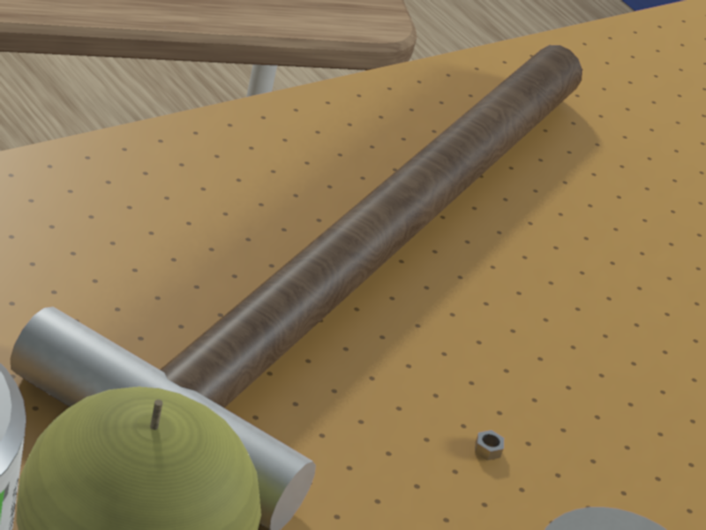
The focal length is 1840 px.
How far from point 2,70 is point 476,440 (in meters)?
1.733

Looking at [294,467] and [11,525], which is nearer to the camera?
[11,525]

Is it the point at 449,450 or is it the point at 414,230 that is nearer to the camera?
the point at 449,450

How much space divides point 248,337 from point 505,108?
204mm

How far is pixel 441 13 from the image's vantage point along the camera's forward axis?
103.52 inches

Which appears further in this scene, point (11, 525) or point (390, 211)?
point (390, 211)

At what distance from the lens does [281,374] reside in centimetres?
67.6

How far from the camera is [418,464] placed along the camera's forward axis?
25.78 inches

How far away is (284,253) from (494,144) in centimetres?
11.4

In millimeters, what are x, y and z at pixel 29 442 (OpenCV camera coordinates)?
(-110, 61, 625)

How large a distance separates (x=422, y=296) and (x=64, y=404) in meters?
0.159

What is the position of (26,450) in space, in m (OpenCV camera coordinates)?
(-0.111, 0.063, 0.621)

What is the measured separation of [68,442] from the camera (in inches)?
21.36

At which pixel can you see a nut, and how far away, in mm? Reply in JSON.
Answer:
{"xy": [490, 440], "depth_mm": 669}

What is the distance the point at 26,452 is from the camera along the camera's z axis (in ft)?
2.037

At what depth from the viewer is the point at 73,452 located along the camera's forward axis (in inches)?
21.22

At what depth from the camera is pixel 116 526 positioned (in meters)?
0.529

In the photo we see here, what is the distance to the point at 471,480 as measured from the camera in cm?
65.4
